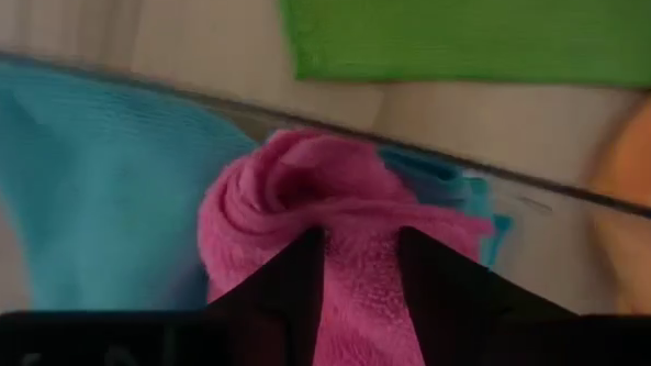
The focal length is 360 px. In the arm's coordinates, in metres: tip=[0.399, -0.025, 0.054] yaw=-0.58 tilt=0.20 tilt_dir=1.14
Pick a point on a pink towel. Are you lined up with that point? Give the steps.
Pink towel: at (360, 313)
Where the gripper would land: (366, 237)
Offset right in the image ~ -0.002 m
Offset up in the image ~ -0.029 m
Image right, in the arm's axes = (cos(yaw), sin(yaw)) = (cos(-0.58), sin(-0.58)) = (0.836, -0.548)
Image up, in the arm's axes = (-sin(yaw), cos(yaw)) = (0.548, 0.836)
Move = offset right * image right + offset up * image up = -0.002 * (0.836, -0.548) + (-0.029) * (0.548, 0.836) = (-0.018, -0.023) m
Goal = tip + move = (0.399, -0.025) + (-0.018, -0.023) = (0.381, -0.048) m
Distance to move = sqrt((-0.018)**2 + (-0.023)**2) = 0.029 m
Lined up (within 0.02 m)? 0.029 >= 0.02, so no
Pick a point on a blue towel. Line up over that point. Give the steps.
Blue towel: at (91, 170)
Where the gripper would land: (366, 237)
Offset right in the image ~ -0.121 m
Offset up in the image ~ 0.018 m
Image right, in the arm's axes = (cos(yaw), sin(yaw)) = (cos(-0.58), sin(-0.58)) = (0.836, -0.548)
Image up, in the arm's axes = (-sin(yaw), cos(yaw)) = (0.548, 0.836)
Move = offset right * image right + offset up * image up = -0.121 * (0.836, -0.548) + 0.018 * (0.548, 0.836) = (-0.091, 0.081) m
Goal = tip + move = (0.399, -0.025) + (-0.091, 0.081) = (0.308, 0.056) m
Distance to move = sqrt((-0.091)**2 + 0.081**2) = 0.122 m
Already lined up (within 0.02 m)? 0.122 >= 0.02, so no
